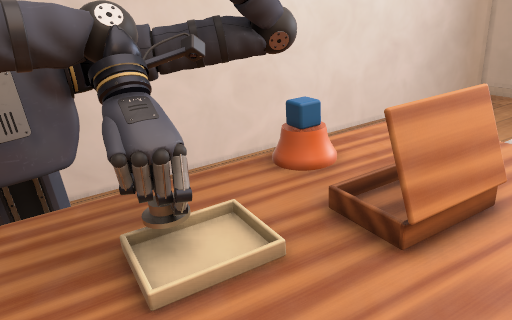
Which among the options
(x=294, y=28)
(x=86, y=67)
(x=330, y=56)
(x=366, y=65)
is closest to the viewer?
(x=86, y=67)

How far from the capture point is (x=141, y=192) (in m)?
0.402

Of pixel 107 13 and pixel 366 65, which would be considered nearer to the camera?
pixel 107 13

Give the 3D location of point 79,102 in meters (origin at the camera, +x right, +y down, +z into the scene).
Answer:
(-1.060, -0.345, 2.327)

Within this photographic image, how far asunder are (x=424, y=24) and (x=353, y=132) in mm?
3310

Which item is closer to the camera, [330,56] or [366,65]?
[330,56]

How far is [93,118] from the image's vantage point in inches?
94.20

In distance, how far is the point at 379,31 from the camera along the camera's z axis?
336.5 cm

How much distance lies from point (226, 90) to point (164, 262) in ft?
7.973

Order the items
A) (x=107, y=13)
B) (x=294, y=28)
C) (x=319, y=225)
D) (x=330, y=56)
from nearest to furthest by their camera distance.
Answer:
1. (x=107, y=13)
2. (x=319, y=225)
3. (x=294, y=28)
4. (x=330, y=56)

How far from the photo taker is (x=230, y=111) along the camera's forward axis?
2.856 meters

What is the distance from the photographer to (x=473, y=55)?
4.126m

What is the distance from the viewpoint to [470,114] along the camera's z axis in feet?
1.539

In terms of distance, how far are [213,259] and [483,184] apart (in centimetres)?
33.8

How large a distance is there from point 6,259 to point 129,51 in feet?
0.989

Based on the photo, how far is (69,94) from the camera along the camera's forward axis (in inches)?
27.74

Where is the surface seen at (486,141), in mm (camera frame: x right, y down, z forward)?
(286, -23, 480)

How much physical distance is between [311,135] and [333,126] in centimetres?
281.2

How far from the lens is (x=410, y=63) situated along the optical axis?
3.674 m

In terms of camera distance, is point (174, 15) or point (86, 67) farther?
point (174, 15)

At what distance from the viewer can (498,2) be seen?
3.977m

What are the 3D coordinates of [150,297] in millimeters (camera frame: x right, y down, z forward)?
(-101, 132, 372)

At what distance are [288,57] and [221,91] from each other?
61.2 cm
